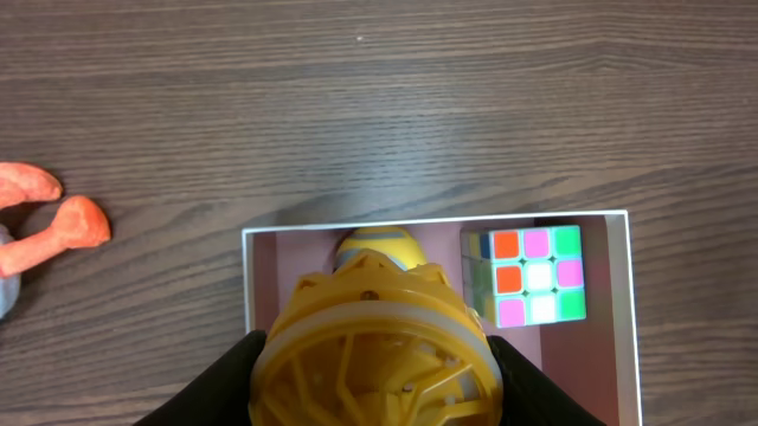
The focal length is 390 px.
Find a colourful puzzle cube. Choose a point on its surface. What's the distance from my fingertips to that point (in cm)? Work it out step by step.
Where the fingertips would meet: at (376, 350), depth ≈ 9.5 cm
Colourful puzzle cube: at (522, 262), depth ≈ 22.2 cm
Forward = object depth - fingertip depth = 22.2 - 9.5 = 12.7 cm
Right of the fingertips ≈ 8.3 cm
Down from the fingertips ≈ -0.6 cm
Total distance = √(forward² + right² + down²) = √(12.7² + 8.3² + (-0.6)²) = 15.2 cm
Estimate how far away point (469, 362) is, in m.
0.071
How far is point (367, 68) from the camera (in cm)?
27.4
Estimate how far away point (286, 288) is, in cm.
26.3
